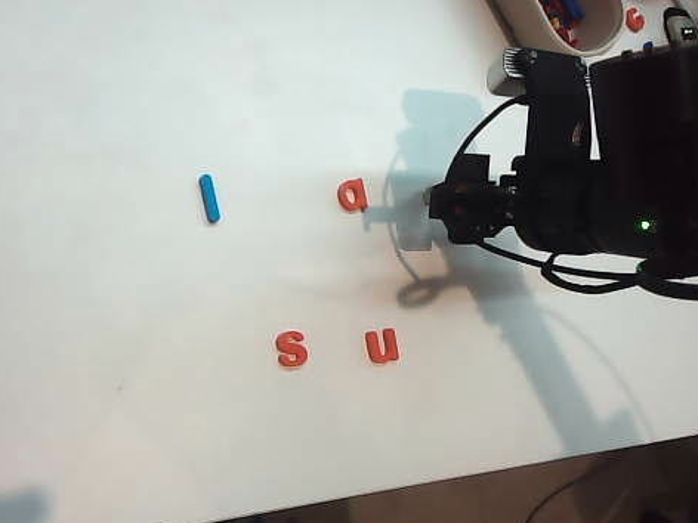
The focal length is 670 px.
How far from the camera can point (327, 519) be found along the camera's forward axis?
1.16m

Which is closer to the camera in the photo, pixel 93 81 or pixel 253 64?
pixel 93 81

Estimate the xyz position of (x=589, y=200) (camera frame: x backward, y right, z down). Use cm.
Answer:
(-38.9, 13.8, -3.5)

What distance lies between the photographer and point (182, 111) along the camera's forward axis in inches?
17.47

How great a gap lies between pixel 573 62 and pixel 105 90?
0.30 m

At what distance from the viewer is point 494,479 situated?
135.0 centimetres

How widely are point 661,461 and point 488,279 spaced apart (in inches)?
51.38

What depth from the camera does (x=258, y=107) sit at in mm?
472

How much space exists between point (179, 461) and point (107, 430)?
4.6 centimetres

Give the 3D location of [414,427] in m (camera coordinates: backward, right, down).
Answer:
(-0.478, 0.047, 0.119)

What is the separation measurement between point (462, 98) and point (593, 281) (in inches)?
7.60

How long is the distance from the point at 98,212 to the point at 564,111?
11.66 inches

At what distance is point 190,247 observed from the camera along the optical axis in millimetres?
427

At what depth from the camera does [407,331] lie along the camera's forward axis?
493 mm

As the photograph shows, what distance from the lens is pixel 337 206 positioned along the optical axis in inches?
19.14

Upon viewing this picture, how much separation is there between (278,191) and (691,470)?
156.3 centimetres

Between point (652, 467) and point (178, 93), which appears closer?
point (178, 93)

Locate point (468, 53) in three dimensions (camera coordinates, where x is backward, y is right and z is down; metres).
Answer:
(-0.583, 0.102, -0.178)

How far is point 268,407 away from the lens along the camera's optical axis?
42.9 centimetres

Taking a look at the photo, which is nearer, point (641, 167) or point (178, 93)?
point (641, 167)

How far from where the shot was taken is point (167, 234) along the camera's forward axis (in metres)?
0.42

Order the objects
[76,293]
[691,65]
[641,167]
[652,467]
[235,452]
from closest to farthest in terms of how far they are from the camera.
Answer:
[691,65]
[641,167]
[76,293]
[235,452]
[652,467]

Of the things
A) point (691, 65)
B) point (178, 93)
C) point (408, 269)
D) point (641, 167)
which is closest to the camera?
point (691, 65)
